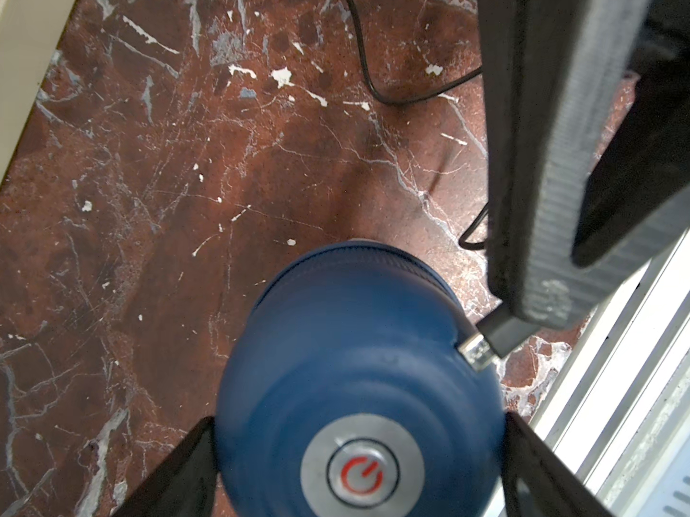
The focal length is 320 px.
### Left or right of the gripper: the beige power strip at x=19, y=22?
left

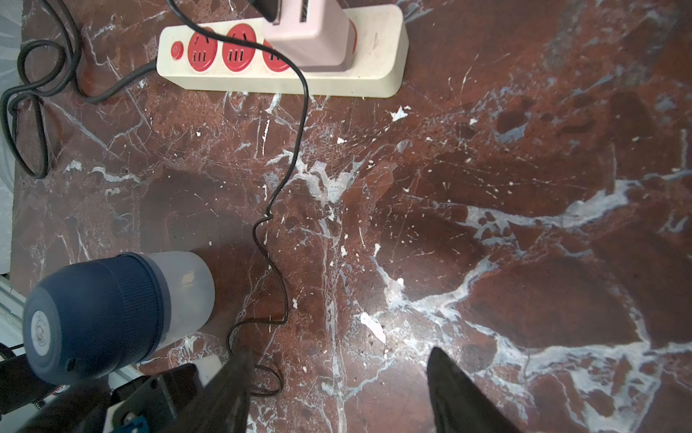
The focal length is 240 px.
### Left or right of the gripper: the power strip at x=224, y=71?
left

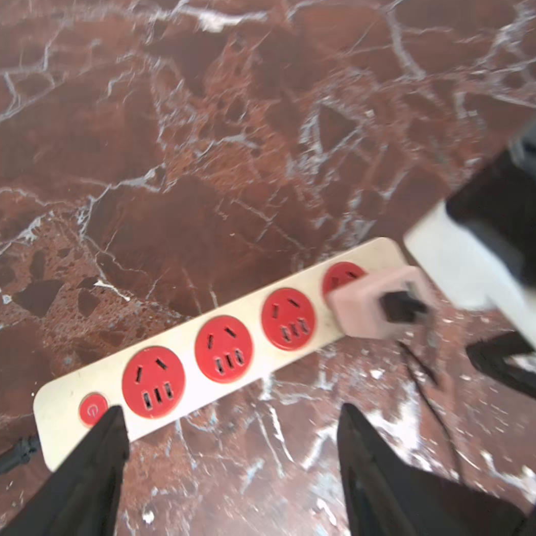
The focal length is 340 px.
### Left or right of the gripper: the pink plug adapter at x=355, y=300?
right

